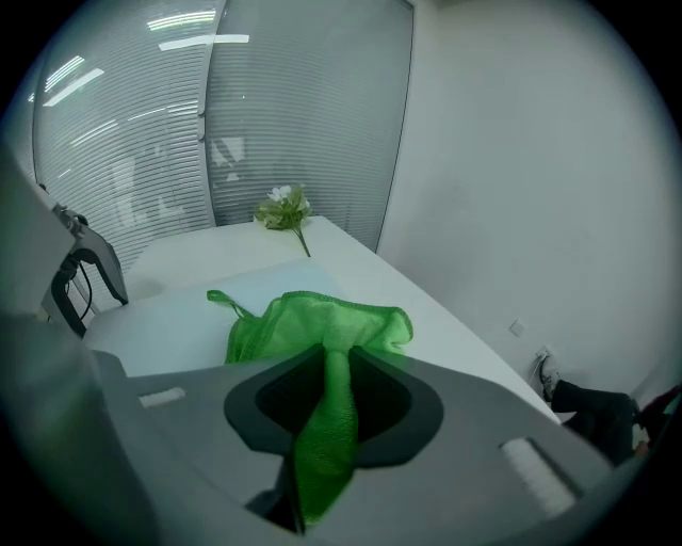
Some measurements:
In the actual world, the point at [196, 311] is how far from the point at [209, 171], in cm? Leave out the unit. 67.5
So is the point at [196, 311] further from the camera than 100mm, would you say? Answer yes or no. Yes.
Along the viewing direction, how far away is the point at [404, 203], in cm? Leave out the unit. 99.5
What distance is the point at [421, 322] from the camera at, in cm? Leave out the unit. 21.8
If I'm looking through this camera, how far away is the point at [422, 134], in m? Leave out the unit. 0.740
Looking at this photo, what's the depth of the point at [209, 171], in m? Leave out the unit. 0.504
